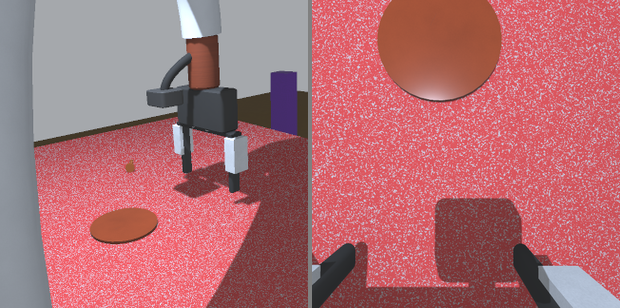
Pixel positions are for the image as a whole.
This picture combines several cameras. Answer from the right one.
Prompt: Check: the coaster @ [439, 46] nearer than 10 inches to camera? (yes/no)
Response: yes

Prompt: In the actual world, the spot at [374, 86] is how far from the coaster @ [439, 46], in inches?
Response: about 2.5 inches

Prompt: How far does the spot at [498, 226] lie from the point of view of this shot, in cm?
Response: about 16.2 centimetres

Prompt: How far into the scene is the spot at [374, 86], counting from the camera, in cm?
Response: about 15.6 centimetres

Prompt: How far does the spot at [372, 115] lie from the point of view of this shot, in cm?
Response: about 15.5 centimetres

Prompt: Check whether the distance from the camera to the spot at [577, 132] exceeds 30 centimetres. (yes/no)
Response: no

